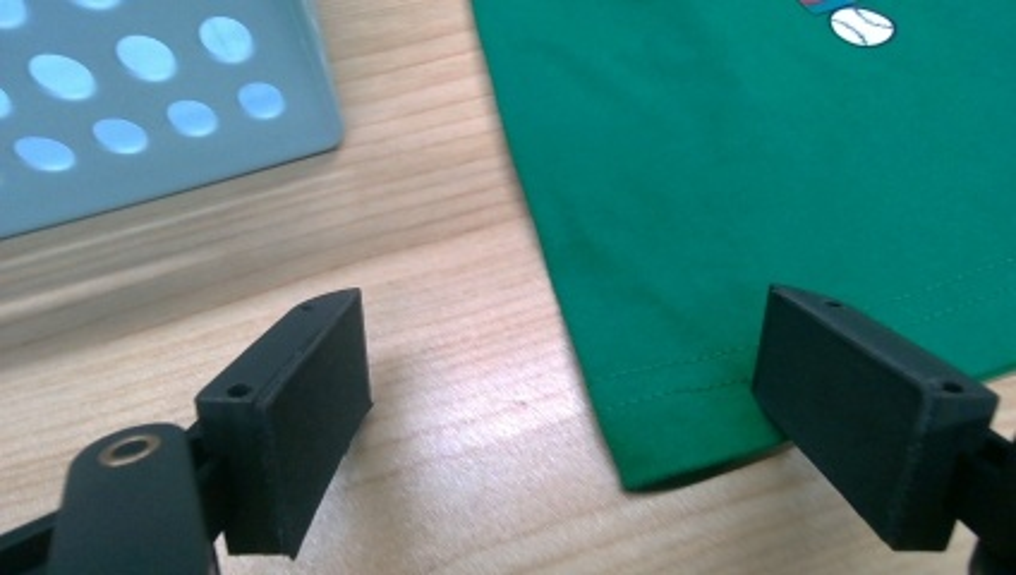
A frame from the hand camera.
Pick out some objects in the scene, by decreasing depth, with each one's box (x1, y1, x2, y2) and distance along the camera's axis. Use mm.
green shirt: [474, 0, 1016, 489]; 132 mm
gray plastic basket: [0, 0, 343, 237]; 105 mm

